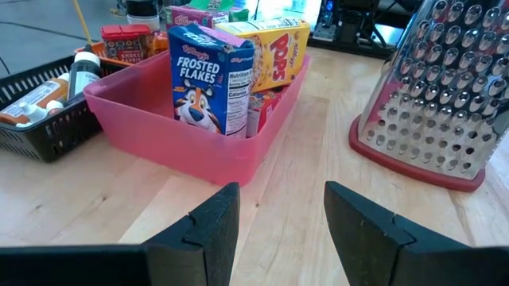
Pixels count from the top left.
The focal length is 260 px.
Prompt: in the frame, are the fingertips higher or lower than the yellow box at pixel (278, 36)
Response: lower

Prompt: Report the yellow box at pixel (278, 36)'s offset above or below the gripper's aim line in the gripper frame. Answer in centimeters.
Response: up 7.3 cm

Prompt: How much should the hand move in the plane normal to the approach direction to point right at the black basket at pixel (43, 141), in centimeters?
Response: left 21.3 cm; down 2.4 cm

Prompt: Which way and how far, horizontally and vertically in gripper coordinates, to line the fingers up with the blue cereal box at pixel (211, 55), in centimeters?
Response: left 5.0 cm; up 5.3 cm

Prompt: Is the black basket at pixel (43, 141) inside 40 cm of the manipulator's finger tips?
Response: yep

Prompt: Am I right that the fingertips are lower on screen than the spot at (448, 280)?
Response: nope

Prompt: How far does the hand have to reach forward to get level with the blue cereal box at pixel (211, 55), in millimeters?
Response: about 139 mm

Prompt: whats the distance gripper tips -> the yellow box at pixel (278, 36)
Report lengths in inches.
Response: about 9.6 in

